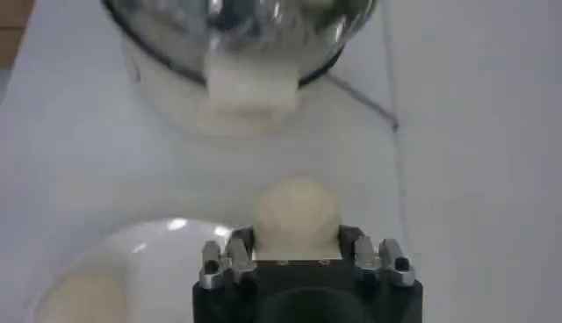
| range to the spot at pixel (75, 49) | 0.405 m. |
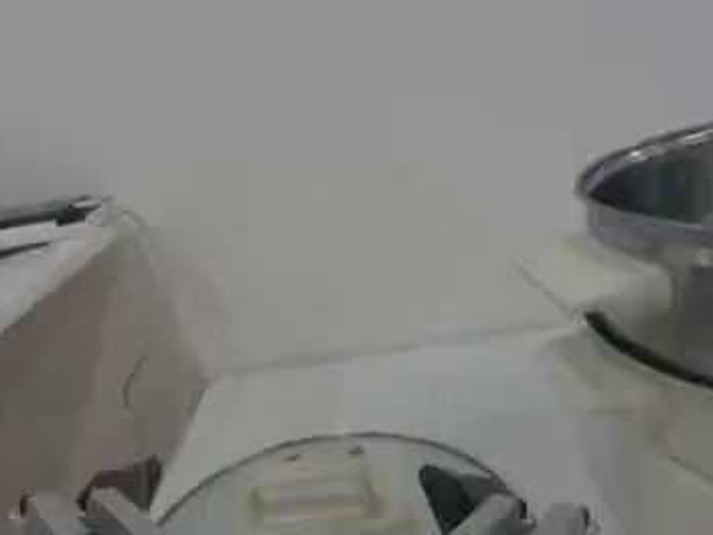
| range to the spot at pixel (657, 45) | 0.675 m. |
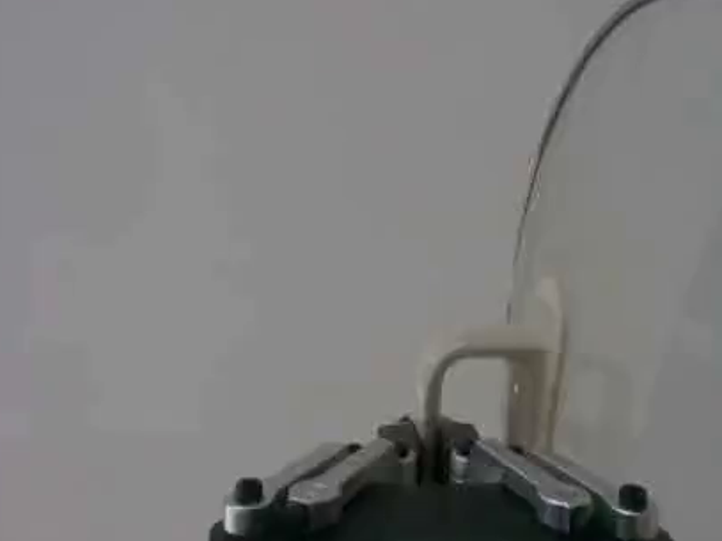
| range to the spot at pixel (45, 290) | 0.770 m. |
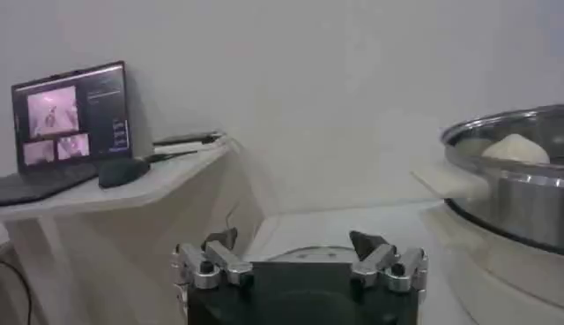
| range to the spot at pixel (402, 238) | 0.553 m. |
